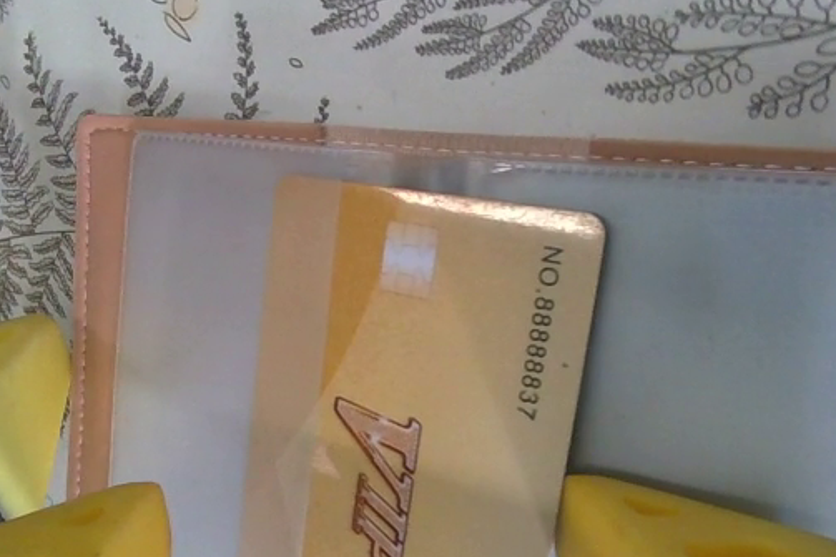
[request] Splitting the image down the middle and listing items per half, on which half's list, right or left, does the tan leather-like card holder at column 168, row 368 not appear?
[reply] right
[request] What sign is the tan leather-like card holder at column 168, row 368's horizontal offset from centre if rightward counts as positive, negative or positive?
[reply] negative
